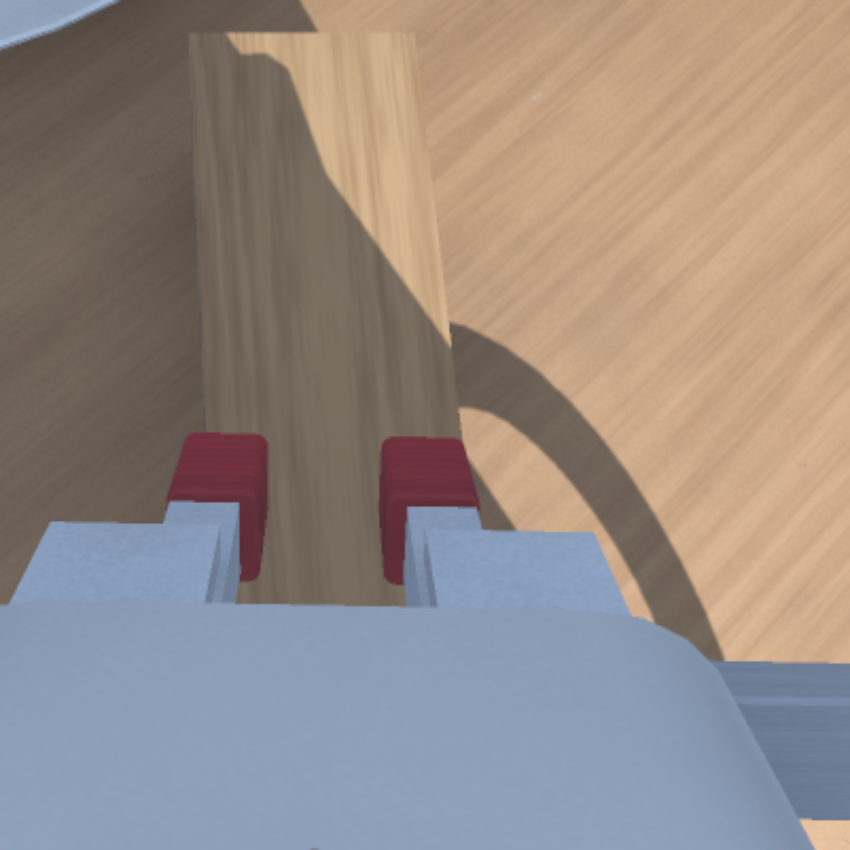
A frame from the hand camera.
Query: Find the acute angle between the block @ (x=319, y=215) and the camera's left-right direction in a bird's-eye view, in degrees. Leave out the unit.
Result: 84
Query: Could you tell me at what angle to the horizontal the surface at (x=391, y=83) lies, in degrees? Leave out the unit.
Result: 0
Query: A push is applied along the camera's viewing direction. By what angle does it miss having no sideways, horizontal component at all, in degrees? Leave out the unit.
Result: 19
